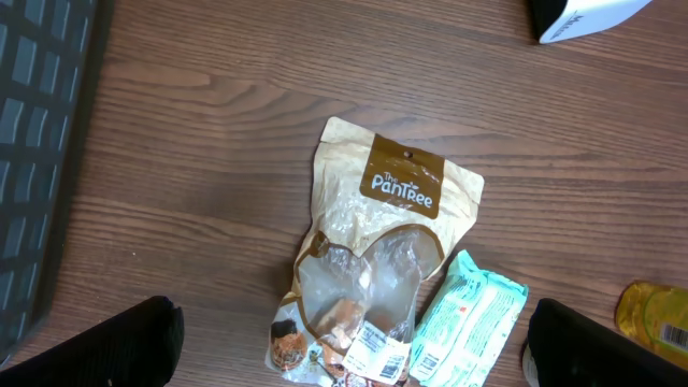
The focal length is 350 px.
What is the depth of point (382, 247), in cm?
28.2
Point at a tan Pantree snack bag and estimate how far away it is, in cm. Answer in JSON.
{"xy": [395, 199], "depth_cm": 28.5}
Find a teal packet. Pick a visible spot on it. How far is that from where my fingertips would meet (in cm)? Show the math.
Where the fingertips would meet: pixel (342, 318), depth ≈ 9.5 cm
Teal packet: pixel (464, 328), depth ≈ 30.3 cm
Ahead = object depth − fingertip depth = 30.3 − 9.5 = 20.8 cm
Right of the fingertips ≈ 10.5 cm
Down from the fingertips ≈ 8.3 cm
Straight-line distance = √(ahead² + right² + down²) = √(20.8² + 10.5² + 8.3²) = 24.7 cm
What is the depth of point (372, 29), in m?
0.32
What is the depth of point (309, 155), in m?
0.31
